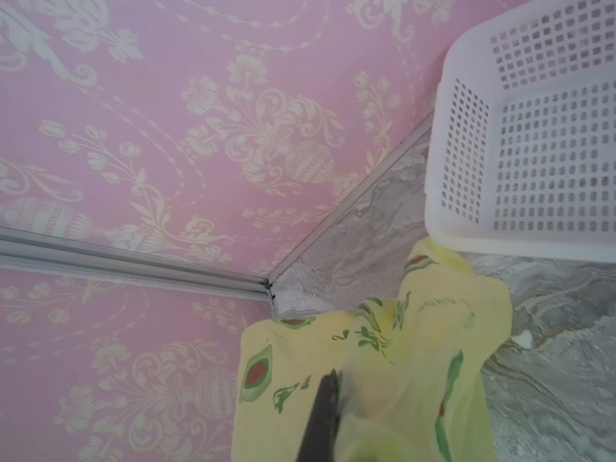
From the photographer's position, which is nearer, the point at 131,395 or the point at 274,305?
the point at 131,395

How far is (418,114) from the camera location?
0.48 m

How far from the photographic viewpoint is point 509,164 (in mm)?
359

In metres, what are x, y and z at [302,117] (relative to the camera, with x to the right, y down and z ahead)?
(-0.007, -0.161, 0.440)

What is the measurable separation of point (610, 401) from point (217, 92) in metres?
0.53

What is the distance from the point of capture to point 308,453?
0.215 feet

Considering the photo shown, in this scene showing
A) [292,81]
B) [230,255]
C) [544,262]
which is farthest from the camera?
[230,255]

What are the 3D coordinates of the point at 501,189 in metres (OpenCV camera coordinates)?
(0.255, -0.051, 0.358)

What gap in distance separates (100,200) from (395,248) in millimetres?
452

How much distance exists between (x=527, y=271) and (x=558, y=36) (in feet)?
0.82

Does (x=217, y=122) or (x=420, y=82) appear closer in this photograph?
(x=217, y=122)

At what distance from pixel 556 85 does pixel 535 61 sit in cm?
4.3

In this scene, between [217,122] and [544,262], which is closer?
[544,262]

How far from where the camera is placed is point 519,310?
0.32 metres

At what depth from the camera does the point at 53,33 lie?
1.020ft

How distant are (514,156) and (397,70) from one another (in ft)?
0.66

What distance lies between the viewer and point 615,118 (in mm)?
287

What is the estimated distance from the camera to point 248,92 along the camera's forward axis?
1.298 ft

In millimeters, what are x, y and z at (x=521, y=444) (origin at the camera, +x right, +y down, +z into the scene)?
(229, 214, 295)

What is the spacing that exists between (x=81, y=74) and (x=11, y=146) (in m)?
0.13

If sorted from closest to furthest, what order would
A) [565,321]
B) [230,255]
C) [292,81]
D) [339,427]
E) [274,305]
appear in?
[339,427] < [565,321] < [292,81] < [230,255] < [274,305]

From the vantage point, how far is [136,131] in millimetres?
401

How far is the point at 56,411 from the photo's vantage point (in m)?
0.40
